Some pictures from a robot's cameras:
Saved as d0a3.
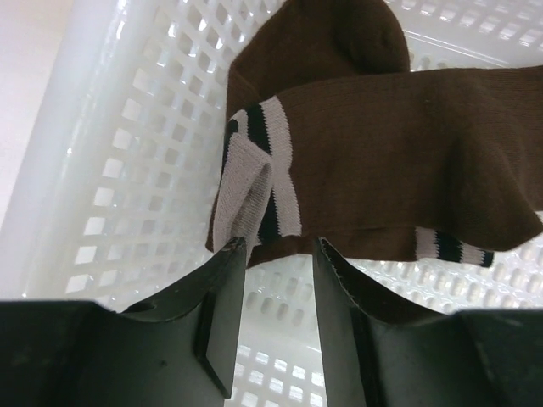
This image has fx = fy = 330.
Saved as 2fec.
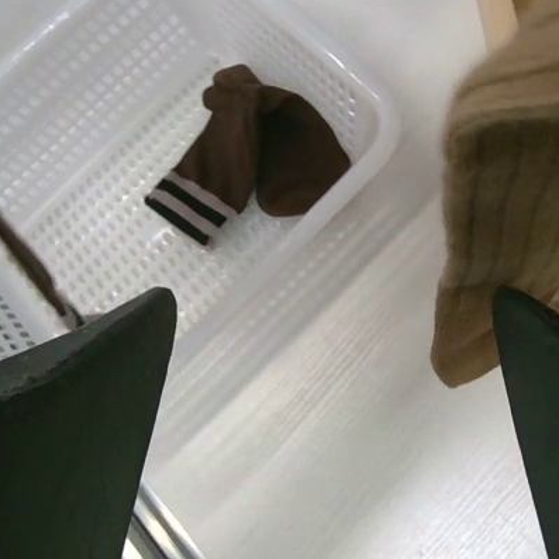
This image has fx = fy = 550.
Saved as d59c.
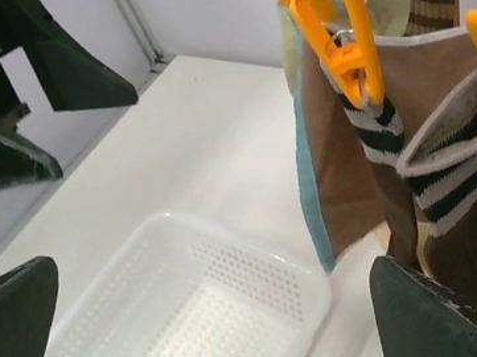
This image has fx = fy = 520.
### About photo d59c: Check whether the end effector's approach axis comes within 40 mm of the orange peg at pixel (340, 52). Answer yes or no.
no

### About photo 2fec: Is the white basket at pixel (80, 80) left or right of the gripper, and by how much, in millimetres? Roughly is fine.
left: 209 mm

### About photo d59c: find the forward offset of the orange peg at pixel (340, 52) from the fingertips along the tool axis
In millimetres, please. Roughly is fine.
approx. 126 mm

